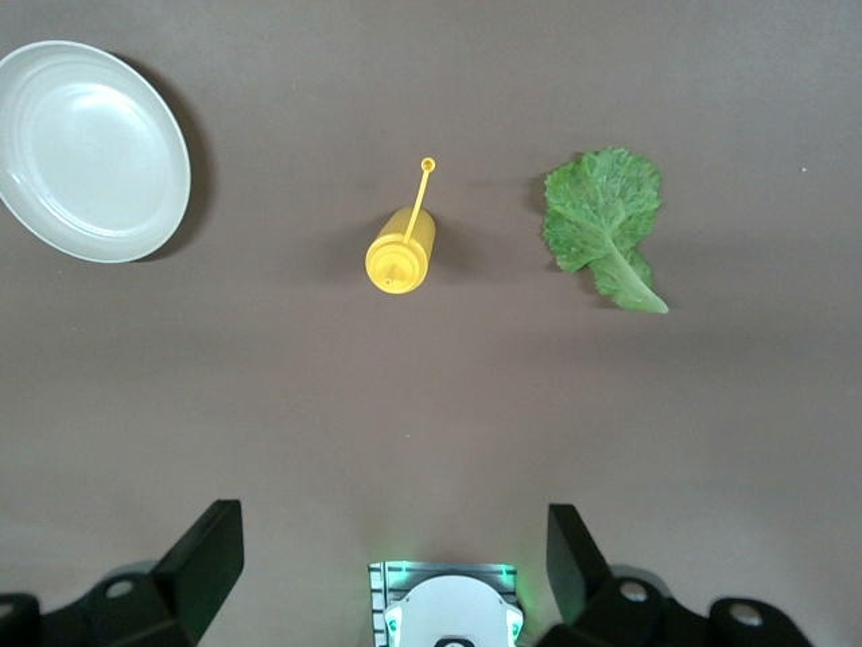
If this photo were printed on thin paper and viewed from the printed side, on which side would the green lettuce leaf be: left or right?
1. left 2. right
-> 2
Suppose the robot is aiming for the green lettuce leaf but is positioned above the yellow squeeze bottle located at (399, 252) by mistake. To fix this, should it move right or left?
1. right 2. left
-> 1
